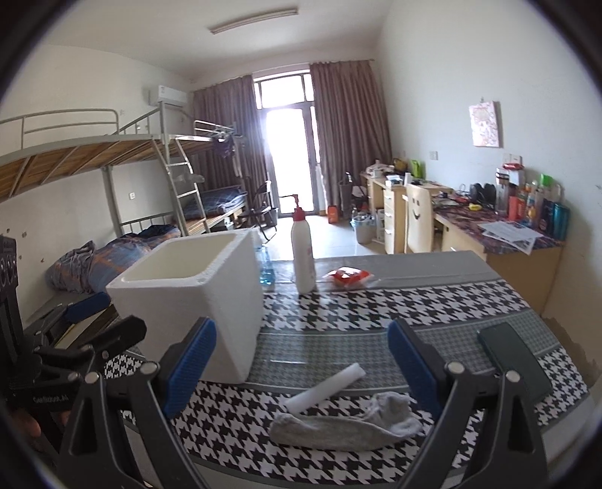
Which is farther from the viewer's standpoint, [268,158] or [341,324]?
[268,158]

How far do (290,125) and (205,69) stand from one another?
6.510 feet

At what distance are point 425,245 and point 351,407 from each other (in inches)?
41.67

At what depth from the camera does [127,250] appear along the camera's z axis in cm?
119.3

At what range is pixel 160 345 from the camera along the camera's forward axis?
9.64 inches

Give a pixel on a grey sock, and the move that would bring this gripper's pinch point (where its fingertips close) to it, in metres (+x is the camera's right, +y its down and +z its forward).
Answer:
[346, 423], offset (0.046, 0.136, 0.060)

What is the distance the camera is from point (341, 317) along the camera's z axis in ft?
1.24

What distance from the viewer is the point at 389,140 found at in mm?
3196

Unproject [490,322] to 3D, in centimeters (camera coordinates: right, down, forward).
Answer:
(32.2, 11.3, 28.4)

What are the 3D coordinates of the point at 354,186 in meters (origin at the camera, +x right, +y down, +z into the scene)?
(0.759, -1.007, 3.136)

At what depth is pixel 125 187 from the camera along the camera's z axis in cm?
210.6

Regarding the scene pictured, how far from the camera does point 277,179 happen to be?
3.83 m

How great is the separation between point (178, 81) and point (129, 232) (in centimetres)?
282.8

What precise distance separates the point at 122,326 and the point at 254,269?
26.0cm

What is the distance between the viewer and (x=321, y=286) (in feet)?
1.57

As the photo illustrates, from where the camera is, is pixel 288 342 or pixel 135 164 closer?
pixel 288 342

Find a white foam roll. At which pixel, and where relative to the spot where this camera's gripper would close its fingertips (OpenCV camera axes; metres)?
(326, 388), offset (0.028, 0.121, 0.115)

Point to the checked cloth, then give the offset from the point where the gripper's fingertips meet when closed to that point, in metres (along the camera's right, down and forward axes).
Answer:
(433,301), offset (0.243, 0.047, 0.244)

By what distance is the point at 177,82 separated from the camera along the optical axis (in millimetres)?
2717

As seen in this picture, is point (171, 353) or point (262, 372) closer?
point (171, 353)
